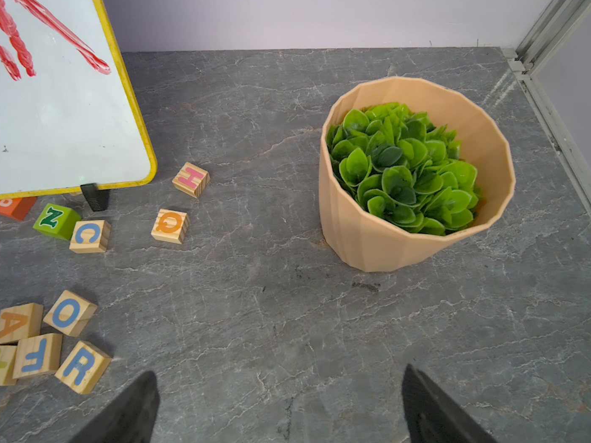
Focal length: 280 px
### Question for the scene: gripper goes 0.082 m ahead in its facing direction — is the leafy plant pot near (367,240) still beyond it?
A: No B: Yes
B

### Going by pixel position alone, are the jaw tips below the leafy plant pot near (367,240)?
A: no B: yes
B

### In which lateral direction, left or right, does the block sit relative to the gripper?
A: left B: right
A

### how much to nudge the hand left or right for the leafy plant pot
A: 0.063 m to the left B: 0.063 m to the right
B

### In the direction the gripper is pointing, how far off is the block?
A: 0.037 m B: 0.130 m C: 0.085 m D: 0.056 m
B

